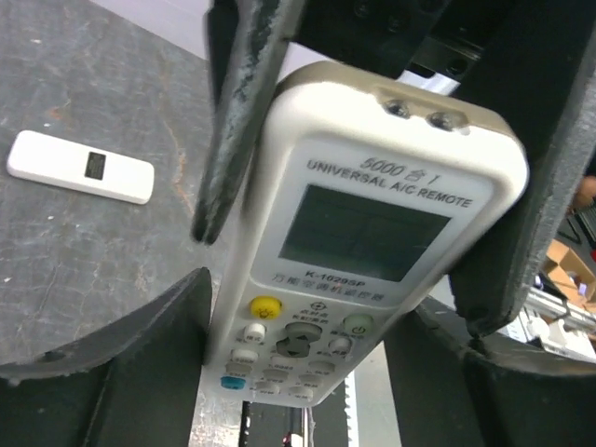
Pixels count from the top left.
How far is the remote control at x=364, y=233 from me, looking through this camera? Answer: Roughly 78mm.
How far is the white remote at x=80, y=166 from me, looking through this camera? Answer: Roughly 412mm.
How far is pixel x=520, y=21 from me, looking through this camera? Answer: Roughly 101mm.
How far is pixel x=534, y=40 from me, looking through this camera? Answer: Roughly 91mm.
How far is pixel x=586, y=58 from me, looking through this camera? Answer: Roughly 72mm.
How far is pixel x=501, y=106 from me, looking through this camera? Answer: Roughly 94mm.
